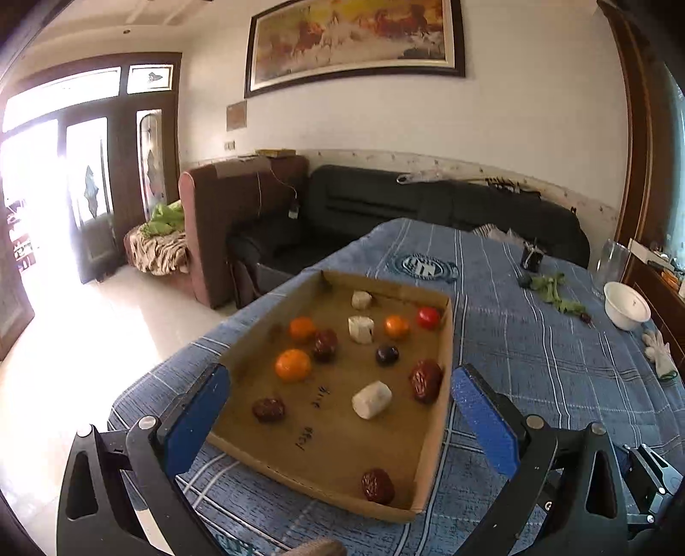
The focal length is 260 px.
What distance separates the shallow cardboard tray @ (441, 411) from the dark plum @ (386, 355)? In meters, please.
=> About 0.095 meters.
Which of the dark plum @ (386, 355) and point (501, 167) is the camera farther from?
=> Point (501, 167).
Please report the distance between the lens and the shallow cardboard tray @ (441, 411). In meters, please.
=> About 0.195 meters.
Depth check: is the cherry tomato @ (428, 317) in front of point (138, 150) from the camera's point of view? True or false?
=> True.
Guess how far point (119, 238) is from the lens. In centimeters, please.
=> About 218.5 centimeters.
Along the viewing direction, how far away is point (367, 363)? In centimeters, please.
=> About 28.6 centimeters.
